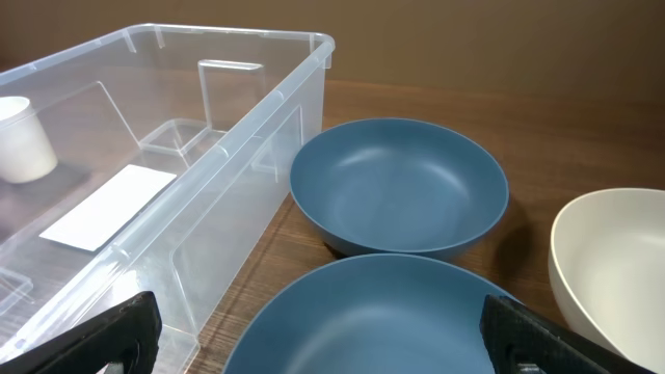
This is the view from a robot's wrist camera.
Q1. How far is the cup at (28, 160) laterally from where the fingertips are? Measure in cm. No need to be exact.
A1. 30 centimetres left

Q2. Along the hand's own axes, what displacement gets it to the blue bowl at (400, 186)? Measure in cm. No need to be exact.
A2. 8 centimetres right / 9 centimetres down / 27 centimetres forward

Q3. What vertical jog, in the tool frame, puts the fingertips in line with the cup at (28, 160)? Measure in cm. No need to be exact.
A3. 4 centimetres down

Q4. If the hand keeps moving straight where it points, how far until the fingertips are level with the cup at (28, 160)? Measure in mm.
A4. roughly 241 millimetres

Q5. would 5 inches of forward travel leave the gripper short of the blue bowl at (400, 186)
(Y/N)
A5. Y

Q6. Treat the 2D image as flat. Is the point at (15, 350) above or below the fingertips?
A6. below

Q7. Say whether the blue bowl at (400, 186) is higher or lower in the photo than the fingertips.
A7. higher

